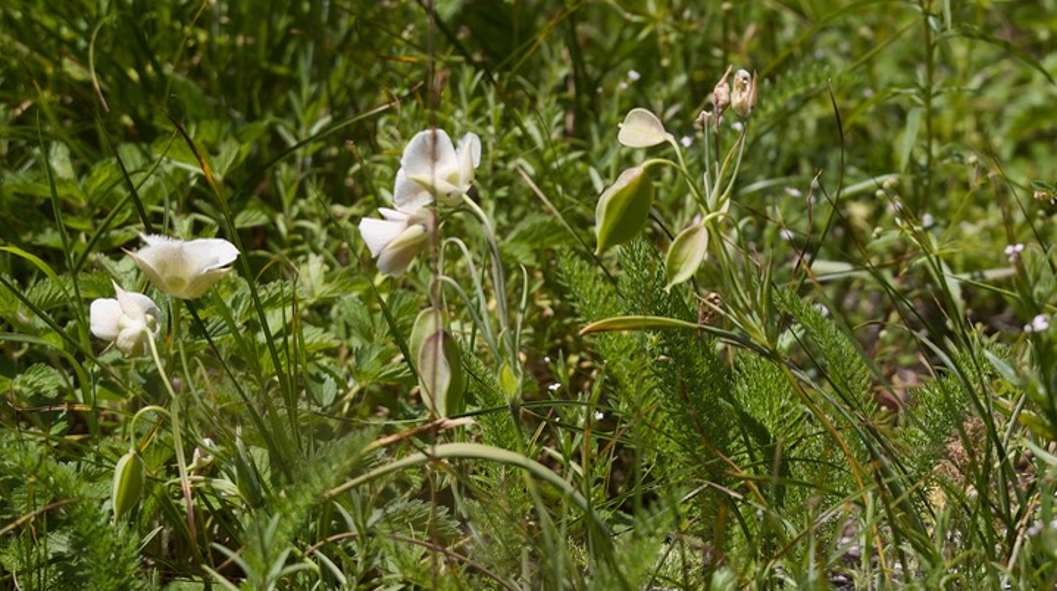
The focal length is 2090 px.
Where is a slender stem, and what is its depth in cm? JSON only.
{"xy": [177, 446], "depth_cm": 56.0}
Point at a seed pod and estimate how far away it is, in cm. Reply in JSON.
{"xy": [624, 209], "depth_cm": 56.7}
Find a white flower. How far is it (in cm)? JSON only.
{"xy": [184, 263], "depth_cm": 56.8}
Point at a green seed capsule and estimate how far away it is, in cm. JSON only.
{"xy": [127, 484], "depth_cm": 55.7}
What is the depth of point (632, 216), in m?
0.568
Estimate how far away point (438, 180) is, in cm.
56.8
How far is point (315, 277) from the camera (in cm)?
71.8
